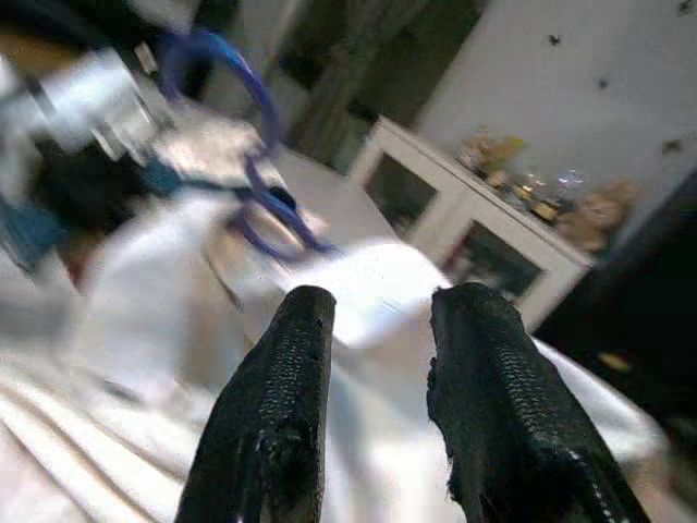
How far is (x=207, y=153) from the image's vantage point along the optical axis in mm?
797

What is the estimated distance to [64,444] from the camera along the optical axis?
0.657ft

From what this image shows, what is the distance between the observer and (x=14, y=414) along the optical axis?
0.197 meters

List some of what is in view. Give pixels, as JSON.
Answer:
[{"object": "hook", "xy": [270, 122]}]

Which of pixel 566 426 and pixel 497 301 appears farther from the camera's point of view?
pixel 497 301

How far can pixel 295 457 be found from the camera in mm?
57

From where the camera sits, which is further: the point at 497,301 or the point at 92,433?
the point at 92,433

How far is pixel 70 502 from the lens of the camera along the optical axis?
183 mm

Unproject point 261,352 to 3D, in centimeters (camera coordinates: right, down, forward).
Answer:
(-1.4, 1.5, 7.1)

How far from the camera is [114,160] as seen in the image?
192 millimetres

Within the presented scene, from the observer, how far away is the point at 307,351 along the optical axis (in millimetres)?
71

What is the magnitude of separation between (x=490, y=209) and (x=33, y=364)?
43.51 inches

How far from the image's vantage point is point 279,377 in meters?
0.065

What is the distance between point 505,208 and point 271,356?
117.9 centimetres

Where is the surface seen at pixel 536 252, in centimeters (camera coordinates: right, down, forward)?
(48.0, -1.3, 111.5)

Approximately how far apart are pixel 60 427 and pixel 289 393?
8.04 inches

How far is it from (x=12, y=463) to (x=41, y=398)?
0.039 m
